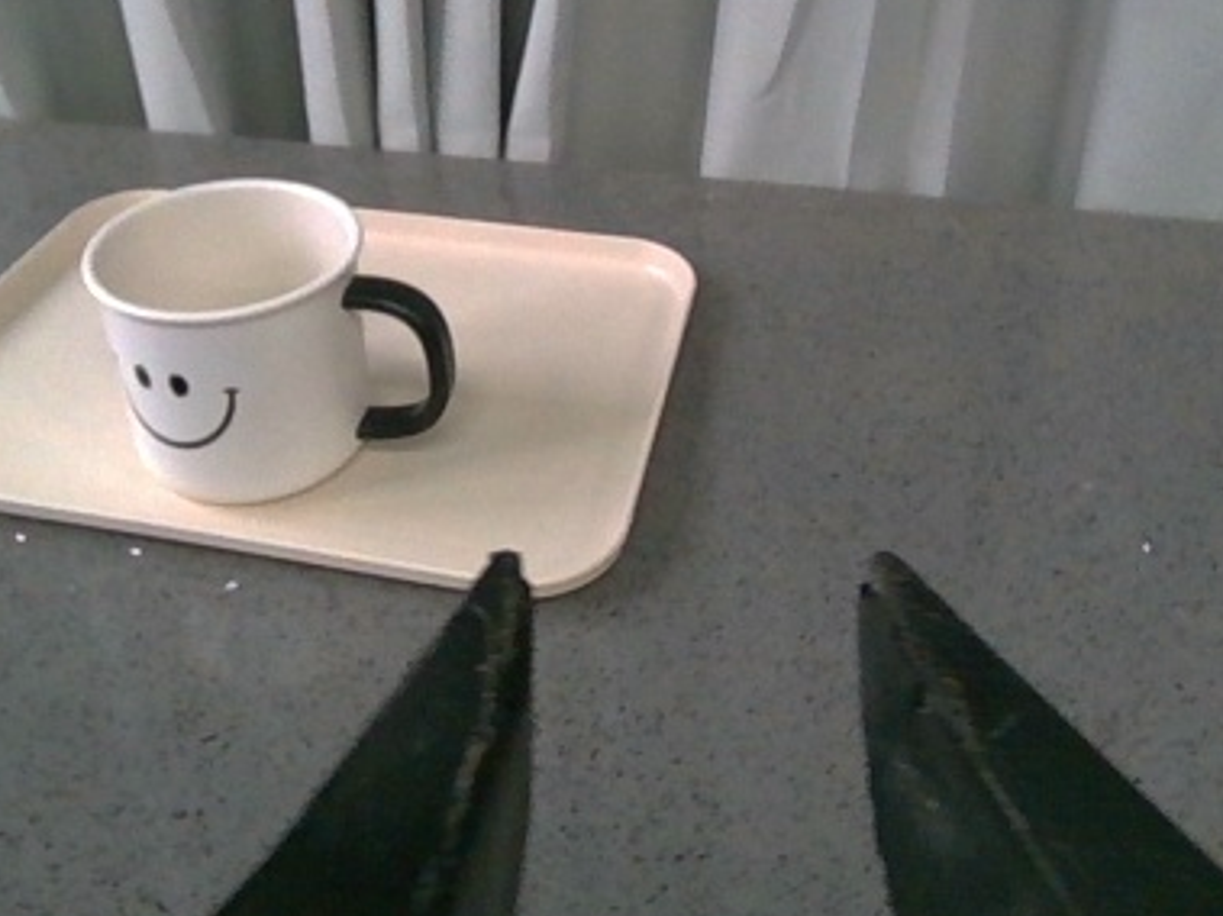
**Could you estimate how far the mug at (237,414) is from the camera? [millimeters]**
433mm, roughly.

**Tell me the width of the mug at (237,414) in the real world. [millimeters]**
100mm wide.

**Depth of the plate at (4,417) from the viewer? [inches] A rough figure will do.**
It's 20in away.

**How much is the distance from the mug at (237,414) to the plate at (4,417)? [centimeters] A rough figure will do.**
Estimated: 14cm.

